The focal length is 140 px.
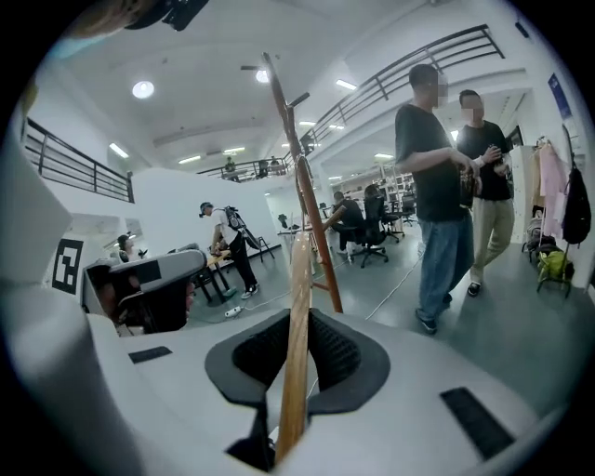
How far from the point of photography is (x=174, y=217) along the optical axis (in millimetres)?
3154

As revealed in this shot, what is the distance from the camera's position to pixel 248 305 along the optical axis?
199.9 cm

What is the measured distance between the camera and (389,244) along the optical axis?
263.2 centimetres

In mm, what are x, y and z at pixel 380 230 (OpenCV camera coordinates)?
(1234, -140, 1992)

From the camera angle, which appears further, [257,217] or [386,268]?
[257,217]

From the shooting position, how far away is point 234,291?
98.13 inches

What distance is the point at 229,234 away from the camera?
223.8 cm

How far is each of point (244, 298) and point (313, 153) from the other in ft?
15.45

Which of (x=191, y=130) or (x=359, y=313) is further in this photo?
(x=191, y=130)

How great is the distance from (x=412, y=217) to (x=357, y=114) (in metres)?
4.19

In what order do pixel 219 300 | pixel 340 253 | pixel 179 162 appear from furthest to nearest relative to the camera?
pixel 179 162 → pixel 340 253 → pixel 219 300

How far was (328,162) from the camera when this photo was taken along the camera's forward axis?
4568 millimetres

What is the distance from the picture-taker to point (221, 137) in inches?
238.68

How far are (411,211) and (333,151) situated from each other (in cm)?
349.3

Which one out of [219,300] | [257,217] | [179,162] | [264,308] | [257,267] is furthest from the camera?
[179,162]

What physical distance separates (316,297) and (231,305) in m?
1.43

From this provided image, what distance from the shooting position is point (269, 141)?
23.791 feet

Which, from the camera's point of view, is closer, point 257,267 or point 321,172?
point 257,267

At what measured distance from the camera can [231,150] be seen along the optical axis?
7594mm

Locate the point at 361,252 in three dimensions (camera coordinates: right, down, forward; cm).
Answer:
(114.5, 25.1, 252.7)

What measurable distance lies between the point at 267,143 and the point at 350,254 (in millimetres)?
8343

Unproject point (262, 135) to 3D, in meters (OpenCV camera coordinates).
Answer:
(-2.256, -6.189, 7.097)

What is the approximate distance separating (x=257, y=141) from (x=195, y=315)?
9491mm
